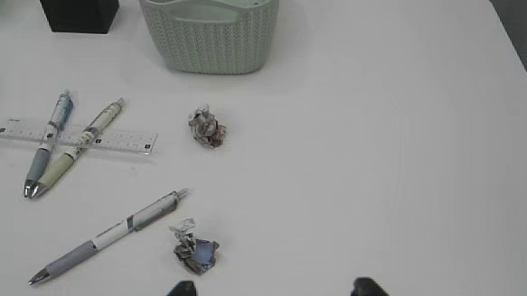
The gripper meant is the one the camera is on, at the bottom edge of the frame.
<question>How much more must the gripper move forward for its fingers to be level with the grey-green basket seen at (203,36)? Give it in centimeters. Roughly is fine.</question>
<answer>41 centimetres</answer>
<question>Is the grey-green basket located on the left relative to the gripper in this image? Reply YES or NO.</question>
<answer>YES</answer>
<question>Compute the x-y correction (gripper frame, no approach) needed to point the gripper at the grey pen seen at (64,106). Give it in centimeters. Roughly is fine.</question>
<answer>21 centimetres to the left / 3 centimetres down</answer>
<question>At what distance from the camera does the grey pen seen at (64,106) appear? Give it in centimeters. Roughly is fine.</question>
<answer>48 centimetres</answer>
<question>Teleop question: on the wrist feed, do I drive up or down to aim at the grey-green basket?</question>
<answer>up</answer>
